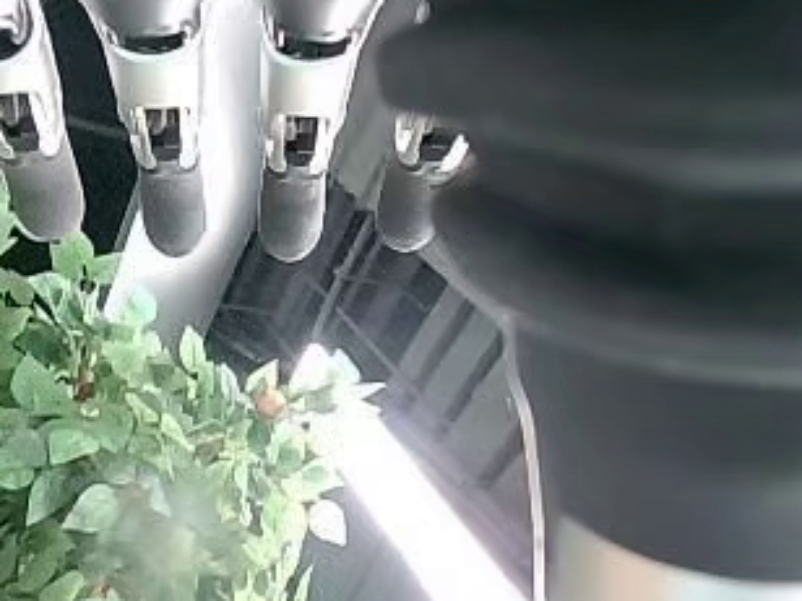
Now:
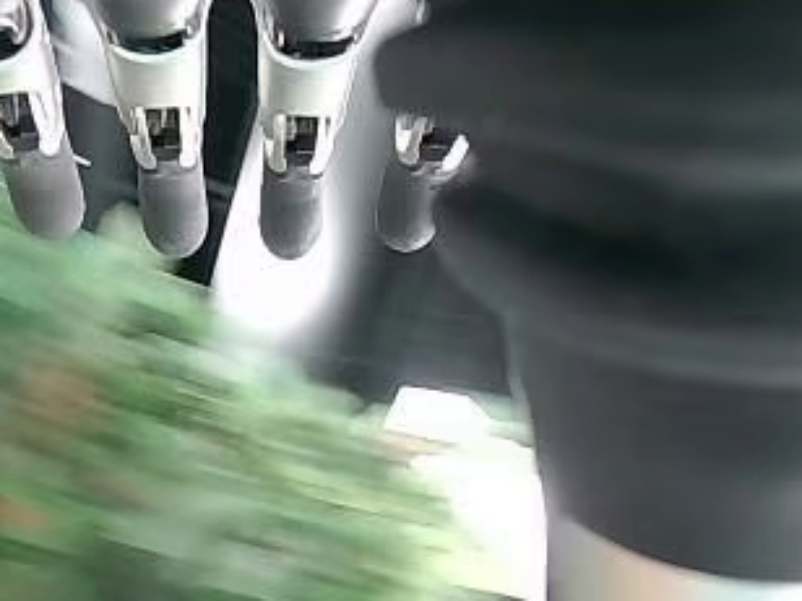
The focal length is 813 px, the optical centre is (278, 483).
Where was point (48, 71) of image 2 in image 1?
on the gripper
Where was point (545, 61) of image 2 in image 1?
on the gripper
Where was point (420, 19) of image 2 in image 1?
on the gripper
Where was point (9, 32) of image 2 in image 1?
on the gripper
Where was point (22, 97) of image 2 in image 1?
on the gripper
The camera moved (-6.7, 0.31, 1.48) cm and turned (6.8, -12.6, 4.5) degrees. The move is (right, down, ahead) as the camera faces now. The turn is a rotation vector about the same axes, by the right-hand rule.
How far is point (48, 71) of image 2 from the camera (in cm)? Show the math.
Same point in image 1: it moves with the camera, so can't triangulate
Estimated depth ≈ 14.0 cm
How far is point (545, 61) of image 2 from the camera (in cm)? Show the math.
Same point in image 1: it moves with the camera, so can't triangulate
Estimated depth ≈ 5.3 cm
